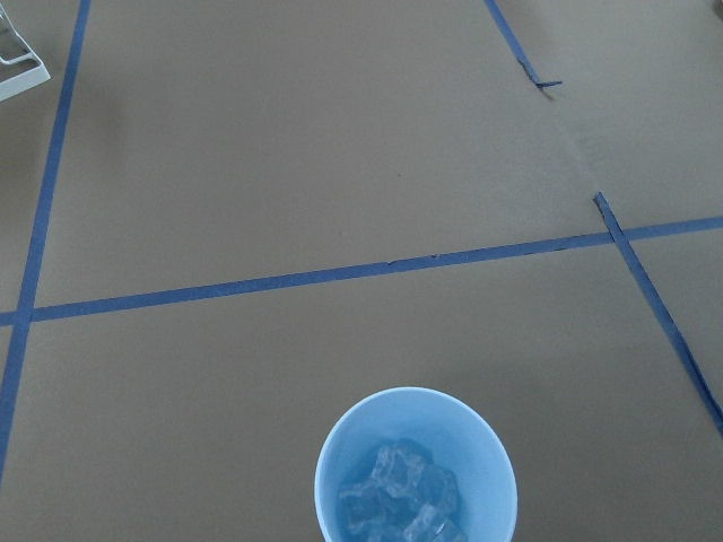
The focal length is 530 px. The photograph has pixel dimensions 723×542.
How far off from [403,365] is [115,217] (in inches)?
8.99

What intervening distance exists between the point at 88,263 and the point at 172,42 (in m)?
0.247

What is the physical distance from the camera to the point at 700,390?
31.2cm

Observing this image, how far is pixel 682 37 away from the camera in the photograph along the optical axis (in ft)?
1.670

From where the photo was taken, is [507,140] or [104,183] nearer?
[104,183]

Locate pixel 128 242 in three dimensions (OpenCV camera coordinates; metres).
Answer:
(-0.161, -0.022, 0.361)

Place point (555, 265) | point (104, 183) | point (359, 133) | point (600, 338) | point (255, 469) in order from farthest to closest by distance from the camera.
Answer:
point (359, 133)
point (104, 183)
point (555, 265)
point (600, 338)
point (255, 469)

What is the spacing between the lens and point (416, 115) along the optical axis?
0.438 m

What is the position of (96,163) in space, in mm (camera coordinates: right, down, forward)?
(-203, -85, 401)

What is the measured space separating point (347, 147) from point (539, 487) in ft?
0.902

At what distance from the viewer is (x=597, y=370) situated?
1.042 ft

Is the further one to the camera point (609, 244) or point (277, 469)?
point (609, 244)

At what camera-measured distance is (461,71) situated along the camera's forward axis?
0.472 meters

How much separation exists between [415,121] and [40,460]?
34.9 cm

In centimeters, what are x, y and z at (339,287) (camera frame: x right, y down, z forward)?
(-1.5, 0.9, 34.5)

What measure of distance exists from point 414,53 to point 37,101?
1.075ft

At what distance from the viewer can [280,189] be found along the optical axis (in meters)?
0.391

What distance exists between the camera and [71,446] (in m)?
0.287

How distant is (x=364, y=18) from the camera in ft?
1.682

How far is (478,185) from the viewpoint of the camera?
39.7cm

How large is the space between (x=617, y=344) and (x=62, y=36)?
53.6 cm

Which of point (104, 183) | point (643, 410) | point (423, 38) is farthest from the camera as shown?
point (423, 38)

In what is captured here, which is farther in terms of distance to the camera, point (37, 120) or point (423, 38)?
point (423, 38)
